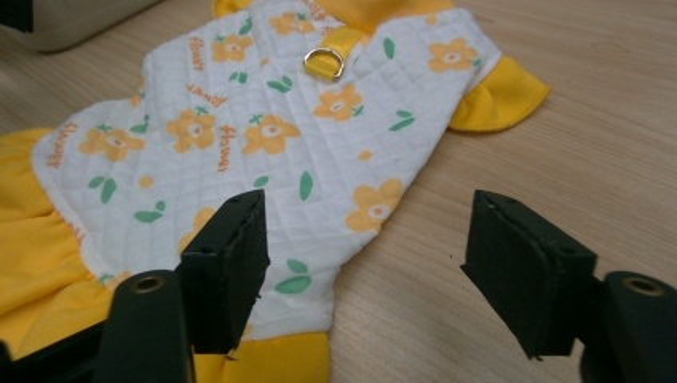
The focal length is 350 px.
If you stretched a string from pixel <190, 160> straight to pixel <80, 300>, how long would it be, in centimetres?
7.7cm

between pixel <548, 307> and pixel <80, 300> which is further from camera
pixel <80, 300>

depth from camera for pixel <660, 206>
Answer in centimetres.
14.8cm

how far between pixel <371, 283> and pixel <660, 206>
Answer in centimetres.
12.9cm

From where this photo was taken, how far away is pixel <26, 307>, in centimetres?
13.9cm

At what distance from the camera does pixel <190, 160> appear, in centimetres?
17.8cm

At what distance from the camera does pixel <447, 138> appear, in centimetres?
18.3cm

